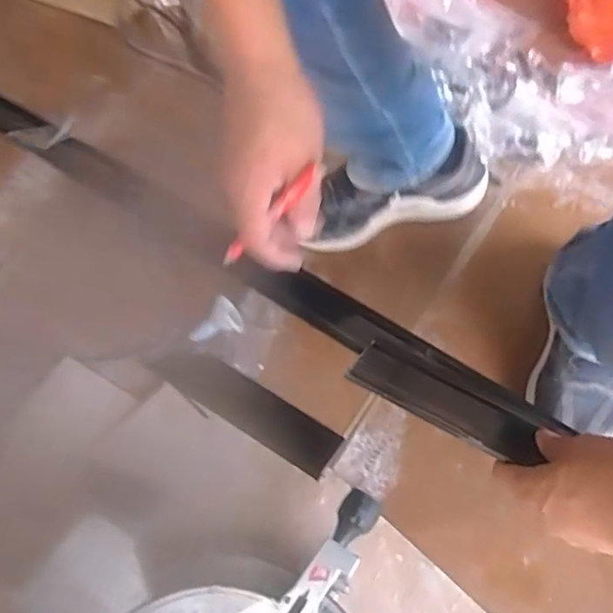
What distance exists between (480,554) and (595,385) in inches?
8.97

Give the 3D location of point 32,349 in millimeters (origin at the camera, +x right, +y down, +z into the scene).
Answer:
(-359, 57, 799)

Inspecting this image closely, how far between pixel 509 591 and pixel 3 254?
79.1cm

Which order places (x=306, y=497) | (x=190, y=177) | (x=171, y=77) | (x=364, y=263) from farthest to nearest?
(x=171, y=77)
(x=190, y=177)
(x=364, y=263)
(x=306, y=497)

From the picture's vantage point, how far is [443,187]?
0.793m

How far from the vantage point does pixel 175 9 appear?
108.2 cm

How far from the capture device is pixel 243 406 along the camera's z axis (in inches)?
28.88

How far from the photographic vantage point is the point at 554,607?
0.606 metres

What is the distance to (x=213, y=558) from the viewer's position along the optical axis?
635 millimetres

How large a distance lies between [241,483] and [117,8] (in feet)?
2.826

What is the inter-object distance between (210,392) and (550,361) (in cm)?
41.1

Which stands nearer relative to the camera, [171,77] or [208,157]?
[208,157]

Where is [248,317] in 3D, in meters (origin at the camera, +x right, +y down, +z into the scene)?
(-0.075, 0.015, 0.785)

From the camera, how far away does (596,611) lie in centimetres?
60.7

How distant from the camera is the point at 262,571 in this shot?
24.64 inches

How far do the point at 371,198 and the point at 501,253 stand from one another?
208 millimetres

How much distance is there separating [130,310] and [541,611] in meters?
0.614

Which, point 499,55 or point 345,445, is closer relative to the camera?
point 345,445

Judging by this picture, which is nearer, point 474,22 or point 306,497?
point 306,497

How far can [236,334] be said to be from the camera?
768 millimetres

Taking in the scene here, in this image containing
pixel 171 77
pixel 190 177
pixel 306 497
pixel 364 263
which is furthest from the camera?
pixel 171 77

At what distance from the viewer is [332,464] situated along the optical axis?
693 millimetres

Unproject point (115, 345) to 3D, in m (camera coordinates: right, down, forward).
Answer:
(-0.249, 0.052, 0.793)
